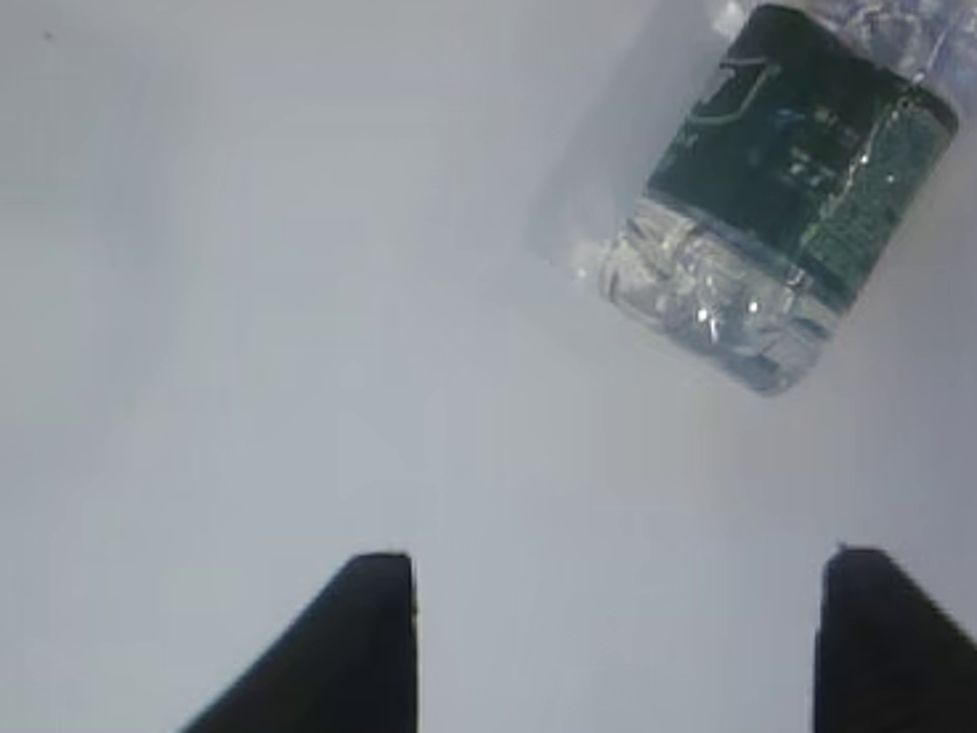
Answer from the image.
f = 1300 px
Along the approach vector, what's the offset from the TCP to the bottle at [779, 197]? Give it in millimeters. 191mm
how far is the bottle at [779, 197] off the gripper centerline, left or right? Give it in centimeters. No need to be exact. 4cm to the right
